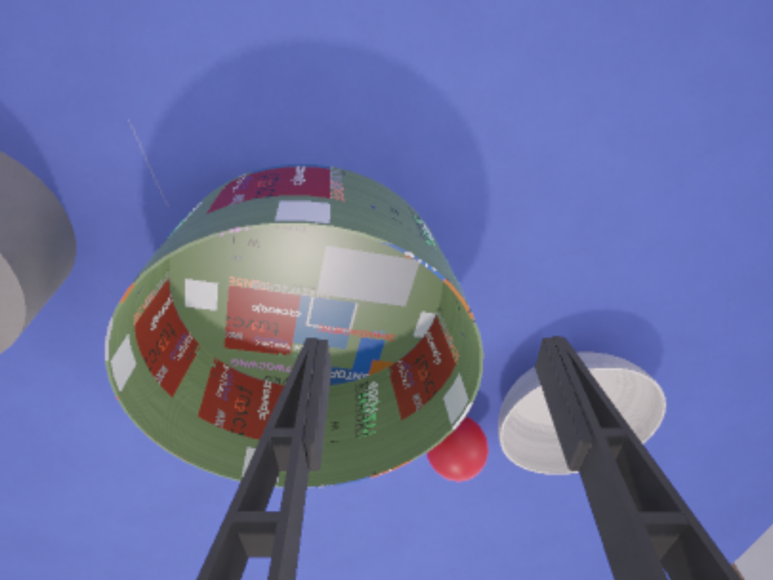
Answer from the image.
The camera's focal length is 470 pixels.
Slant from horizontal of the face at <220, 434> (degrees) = 86
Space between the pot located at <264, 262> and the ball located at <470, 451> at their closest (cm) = 5.3
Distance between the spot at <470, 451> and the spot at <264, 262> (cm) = 18.0
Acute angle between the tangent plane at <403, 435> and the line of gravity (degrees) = 4
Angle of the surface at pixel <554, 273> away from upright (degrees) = 90
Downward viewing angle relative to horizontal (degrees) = 52
